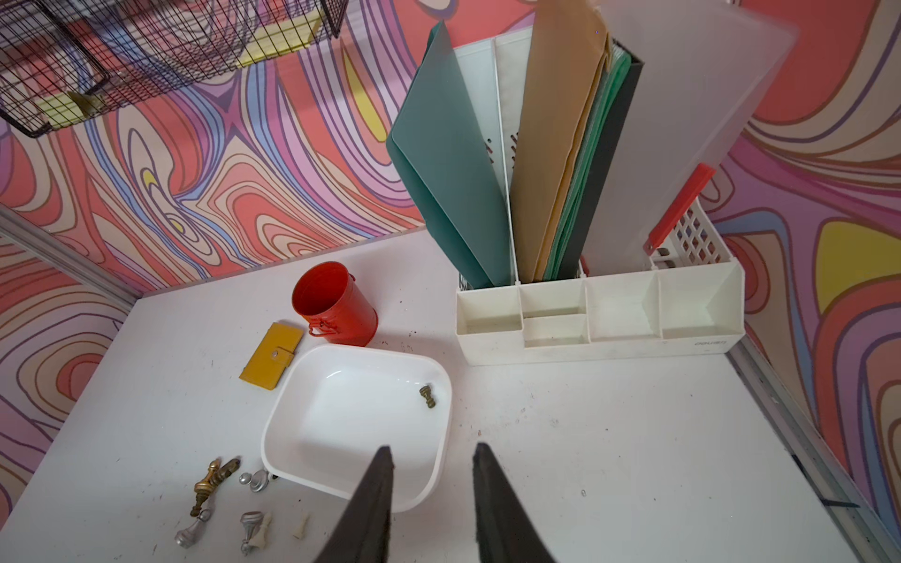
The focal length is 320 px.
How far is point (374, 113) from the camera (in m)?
0.53
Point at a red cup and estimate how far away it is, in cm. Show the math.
Location: (333, 317)
Edge pixels: (309, 325), (361, 292)
Size in the image = √((361 - 309)² + (325 - 292)²) = 62 px
True size ≈ 8.8 cm
Depth = focal length · true size / size in the image = 320 · 8.8 / 62 = 45.4 cm
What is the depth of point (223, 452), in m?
0.49
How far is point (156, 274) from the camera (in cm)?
77.5
